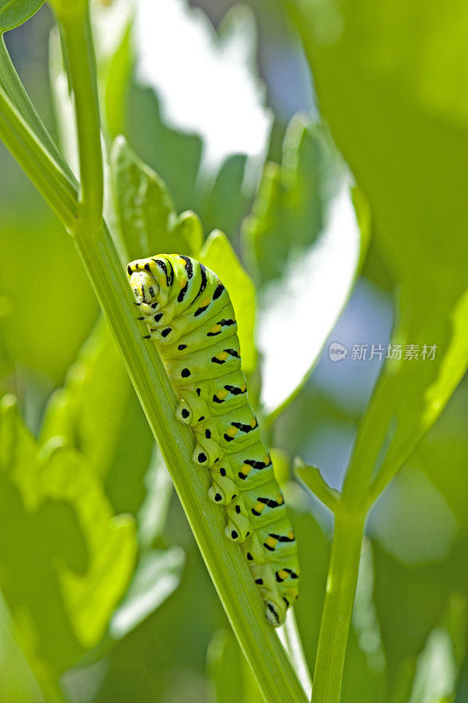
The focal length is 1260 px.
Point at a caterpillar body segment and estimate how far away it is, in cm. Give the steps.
Pixel: (219, 415)
Endpoints: (164, 257), (285, 615)
Apparent span = √((285 − 164)² + (615 − 257)²) = 378 px
True span ≈ 4.2 cm
Depth = focal length × true span ÷ apparent span = 1260 × 4.2 ÷ 378 = 14.0 cm
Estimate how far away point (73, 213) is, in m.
0.11
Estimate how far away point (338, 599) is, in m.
0.12
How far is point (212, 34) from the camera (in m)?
0.17
